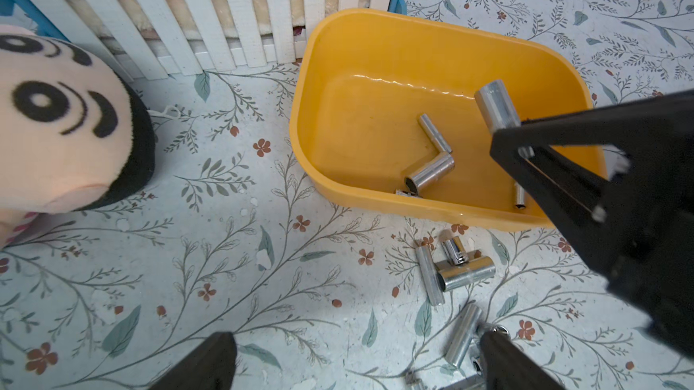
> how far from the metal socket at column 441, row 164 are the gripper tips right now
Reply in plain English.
Right now, the metal socket at column 441, row 164 is 19 cm from the gripper tips.
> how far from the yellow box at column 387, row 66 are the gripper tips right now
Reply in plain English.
Right now, the yellow box is 25 cm from the gripper tips.
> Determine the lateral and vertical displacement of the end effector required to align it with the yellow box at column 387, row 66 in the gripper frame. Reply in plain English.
To center the yellow box at column 387, row 66 on the tool axis, the gripper moves 2 cm to the right and 7 cm up.
